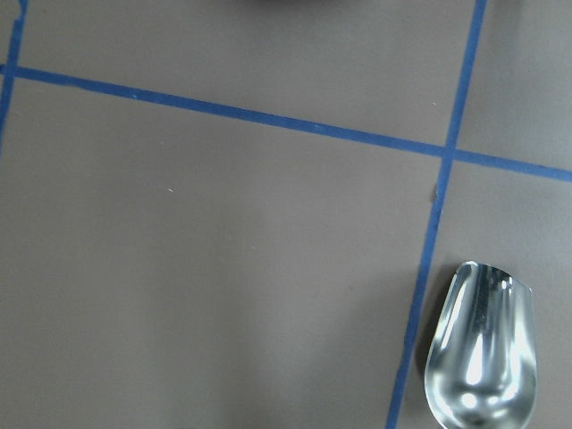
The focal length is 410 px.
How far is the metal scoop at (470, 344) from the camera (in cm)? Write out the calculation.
Real size ≈ 9.1 cm
Opposite edges: (431, 344), (534, 344)
Apparent size = 534 − 431 = 103 px
Distance from the camera = focal length × real size / apparent size = 410 × 9.1 / 103 = 36.2 cm
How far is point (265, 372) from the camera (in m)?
0.38
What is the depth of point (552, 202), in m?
0.38
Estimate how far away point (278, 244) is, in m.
0.38
